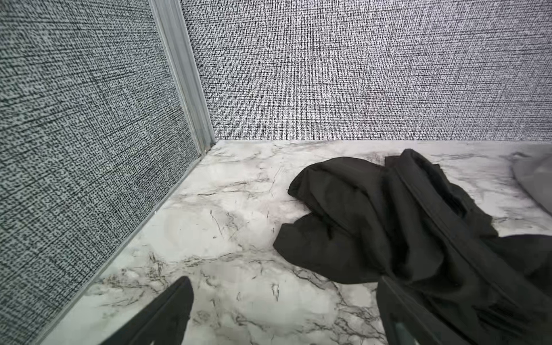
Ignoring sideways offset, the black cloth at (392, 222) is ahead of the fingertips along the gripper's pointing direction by 7.6 centimetres.
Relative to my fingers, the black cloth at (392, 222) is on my right.
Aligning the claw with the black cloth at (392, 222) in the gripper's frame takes 10.0 centimetres to the right and 2.5 centimetres down.
